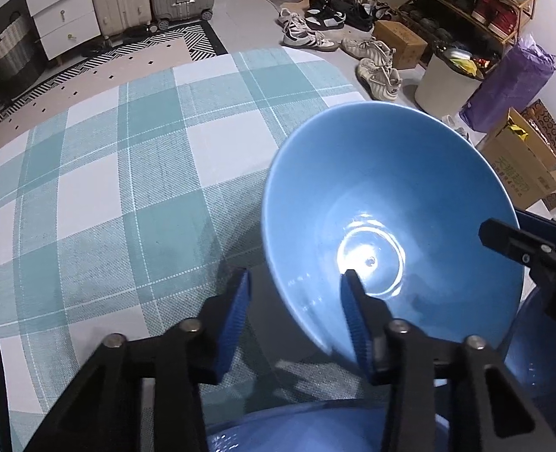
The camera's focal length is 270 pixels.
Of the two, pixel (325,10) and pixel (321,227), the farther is pixel (325,10).
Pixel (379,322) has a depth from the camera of 0.082 m.
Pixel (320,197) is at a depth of 0.198 m.
